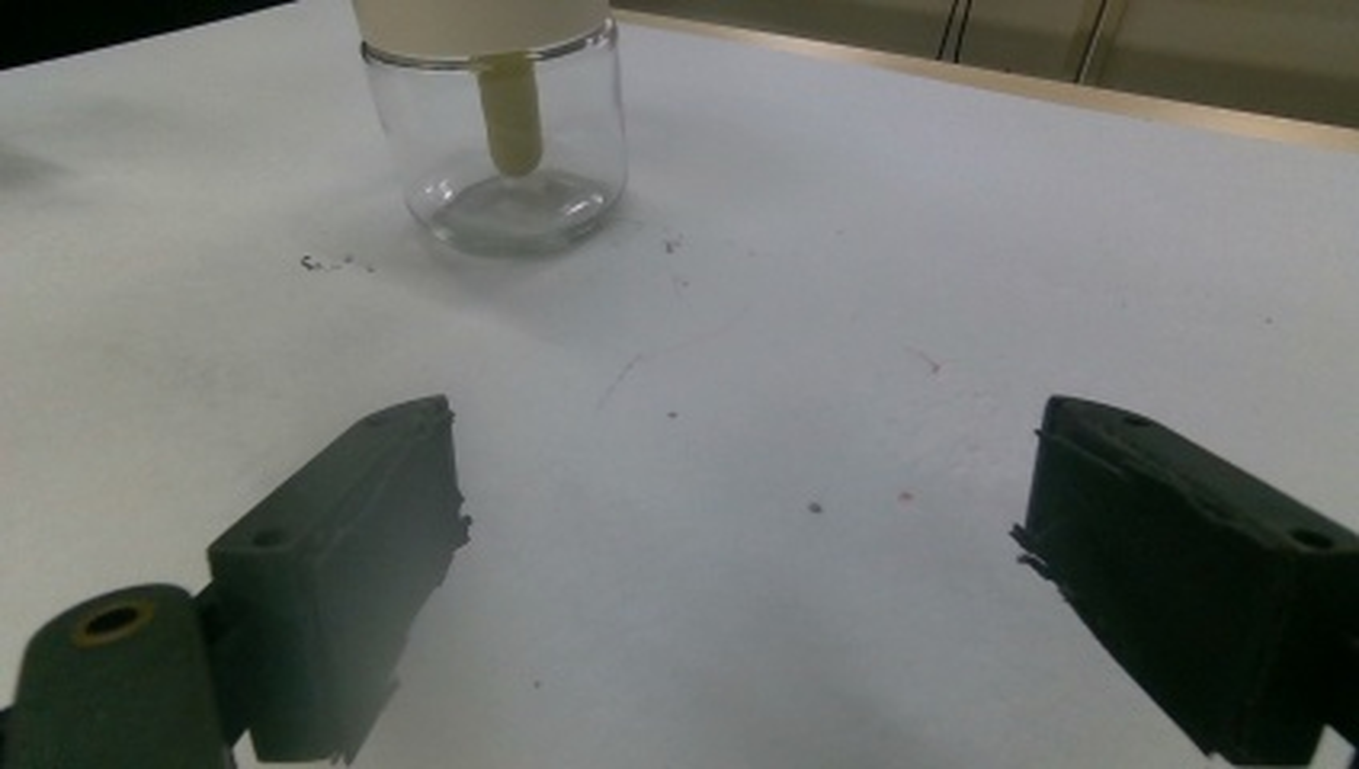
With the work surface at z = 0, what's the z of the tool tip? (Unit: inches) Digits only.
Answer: 2.1
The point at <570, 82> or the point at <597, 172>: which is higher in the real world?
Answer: point at <570, 82>
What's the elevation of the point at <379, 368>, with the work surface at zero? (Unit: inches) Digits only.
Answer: 0.0
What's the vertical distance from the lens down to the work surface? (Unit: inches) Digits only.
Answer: 5.2
